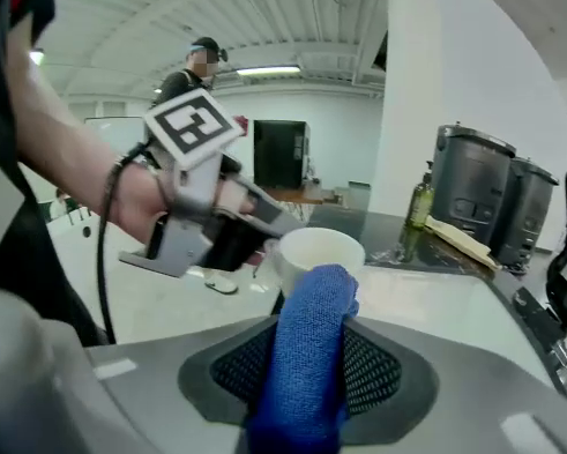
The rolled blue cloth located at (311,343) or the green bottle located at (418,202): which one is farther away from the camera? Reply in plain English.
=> Probably the green bottle.
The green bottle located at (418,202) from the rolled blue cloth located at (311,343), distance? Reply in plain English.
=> Estimated: 46.0 cm.
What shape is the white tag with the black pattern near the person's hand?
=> The tag is square.
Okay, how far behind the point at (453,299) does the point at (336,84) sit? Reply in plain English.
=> The point at (336,84) is farther by 287.2 cm.
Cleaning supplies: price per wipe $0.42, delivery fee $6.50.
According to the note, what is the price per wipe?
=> The price per wipe is $0.42.
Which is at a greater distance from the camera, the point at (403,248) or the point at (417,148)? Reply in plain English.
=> The point at (417,148) is further away.
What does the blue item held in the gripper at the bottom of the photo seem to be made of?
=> Soft terry-like fabric
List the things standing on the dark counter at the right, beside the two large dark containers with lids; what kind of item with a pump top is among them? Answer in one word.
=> Bottle
